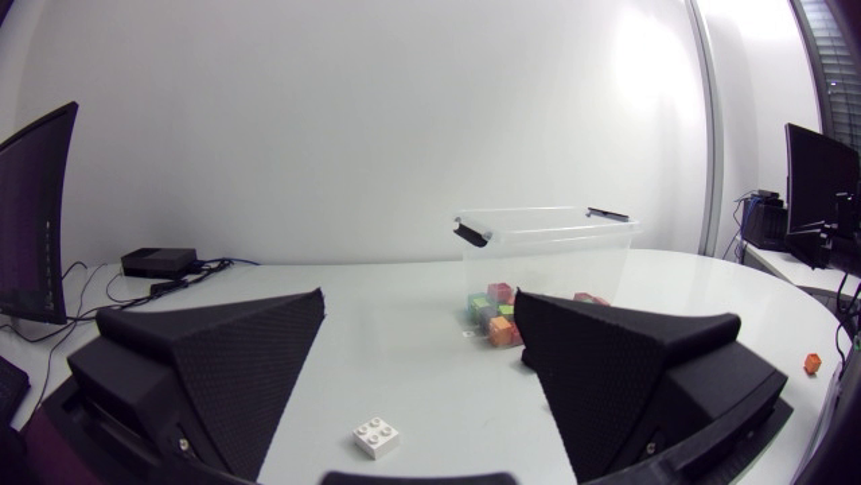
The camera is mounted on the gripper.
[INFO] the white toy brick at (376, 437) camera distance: 0.227 metres
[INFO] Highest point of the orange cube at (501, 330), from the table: 0.036 metres
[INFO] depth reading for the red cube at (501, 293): 0.399 metres
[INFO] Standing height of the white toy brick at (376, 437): 0.022 metres
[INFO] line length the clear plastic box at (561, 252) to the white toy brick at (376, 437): 0.315 metres
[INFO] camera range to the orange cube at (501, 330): 0.398 metres
